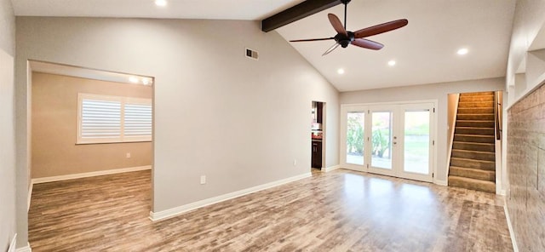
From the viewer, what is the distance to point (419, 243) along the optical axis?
9.30ft

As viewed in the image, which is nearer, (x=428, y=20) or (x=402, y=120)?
(x=428, y=20)

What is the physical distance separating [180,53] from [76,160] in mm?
4292

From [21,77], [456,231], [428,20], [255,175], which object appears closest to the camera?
[21,77]

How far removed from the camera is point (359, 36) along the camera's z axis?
10.2 ft

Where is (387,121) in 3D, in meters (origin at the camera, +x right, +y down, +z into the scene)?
(3.03, -0.12, 6.45)

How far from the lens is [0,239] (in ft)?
5.95

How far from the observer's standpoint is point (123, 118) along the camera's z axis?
6.55 metres

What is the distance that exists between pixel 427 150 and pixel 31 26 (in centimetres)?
719

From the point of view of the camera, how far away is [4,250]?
197 centimetres

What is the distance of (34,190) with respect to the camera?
15.4 feet

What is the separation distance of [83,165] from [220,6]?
17.2 ft

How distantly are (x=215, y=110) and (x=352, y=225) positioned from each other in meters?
2.75

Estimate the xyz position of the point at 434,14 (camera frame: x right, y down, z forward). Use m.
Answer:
(2.46, -1.68, 3.69)

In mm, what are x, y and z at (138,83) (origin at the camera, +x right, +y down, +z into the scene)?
(-3579, -1147, 6504)

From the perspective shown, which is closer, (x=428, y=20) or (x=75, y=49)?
(x=75, y=49)

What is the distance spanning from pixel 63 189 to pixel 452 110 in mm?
9468

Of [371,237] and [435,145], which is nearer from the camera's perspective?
[371,237]

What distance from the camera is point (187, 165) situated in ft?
12.5

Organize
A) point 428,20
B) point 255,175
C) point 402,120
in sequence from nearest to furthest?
point 428,20 < point 255,175 < point 402,120

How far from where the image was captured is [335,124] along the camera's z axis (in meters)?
7.10

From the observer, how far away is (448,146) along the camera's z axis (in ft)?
19.1

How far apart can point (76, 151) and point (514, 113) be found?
26.4ft
